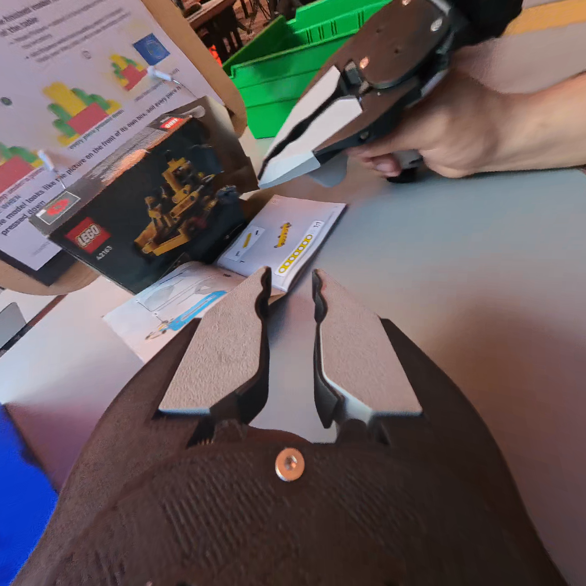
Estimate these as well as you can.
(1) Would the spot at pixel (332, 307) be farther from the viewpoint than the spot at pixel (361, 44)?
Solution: no
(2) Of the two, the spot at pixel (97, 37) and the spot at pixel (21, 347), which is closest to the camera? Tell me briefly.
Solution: Pretty sure it's the spot at pixel (97, 37).
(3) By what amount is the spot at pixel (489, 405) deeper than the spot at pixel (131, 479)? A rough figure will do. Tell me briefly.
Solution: Looks like 9 cm.
